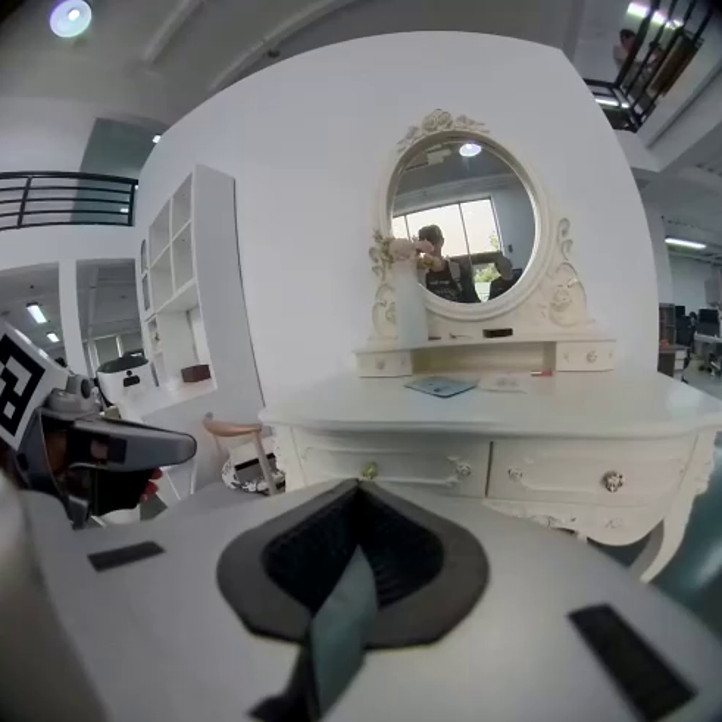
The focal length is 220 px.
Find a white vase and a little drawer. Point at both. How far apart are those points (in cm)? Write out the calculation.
White vase: at (409, 296), depth ≈ 58.7 cm
Little drawer: at (438, 463), depth ≈ 34.6 cm
Difference across the image ≈ 36.6 cm
Depth difference = 58.7 - 34.6 = 24.1 cm
Total distance = sqrt(difference across the image^2 + depth difference^2) = sqrt(36.6^2 + 24.1^2) = 43.8 cm
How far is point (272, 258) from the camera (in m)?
0.876
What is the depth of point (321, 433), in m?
0.401
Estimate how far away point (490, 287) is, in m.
0.588
